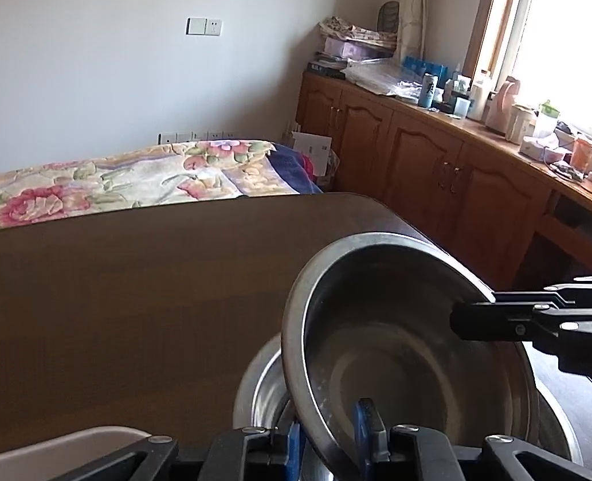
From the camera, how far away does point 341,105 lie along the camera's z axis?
199.5cm

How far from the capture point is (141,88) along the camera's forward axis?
1895 mm

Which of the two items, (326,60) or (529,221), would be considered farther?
(326,60)

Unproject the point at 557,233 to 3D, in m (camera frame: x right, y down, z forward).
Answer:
(0.773, -0.050, 1.115)

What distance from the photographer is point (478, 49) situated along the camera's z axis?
5.522 feet

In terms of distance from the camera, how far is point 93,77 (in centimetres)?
175.2

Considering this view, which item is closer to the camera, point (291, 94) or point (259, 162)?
point (259, 162)

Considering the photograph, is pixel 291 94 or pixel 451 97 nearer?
pixel 451 97

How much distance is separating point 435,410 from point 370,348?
44 mm

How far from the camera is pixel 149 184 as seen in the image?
3.821 feet

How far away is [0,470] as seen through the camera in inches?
5.64

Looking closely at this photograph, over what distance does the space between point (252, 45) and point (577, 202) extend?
1678 millimetres

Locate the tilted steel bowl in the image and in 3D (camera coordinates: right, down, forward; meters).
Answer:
(388,350), at (0.043, 0.050, 0.191)

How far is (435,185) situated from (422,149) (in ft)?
0.51

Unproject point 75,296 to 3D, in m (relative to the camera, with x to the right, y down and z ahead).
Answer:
(-0.175, 0.037, 0.306)

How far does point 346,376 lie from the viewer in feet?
0.58

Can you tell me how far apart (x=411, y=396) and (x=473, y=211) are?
133.1 centimetres

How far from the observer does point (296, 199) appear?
52.9cm
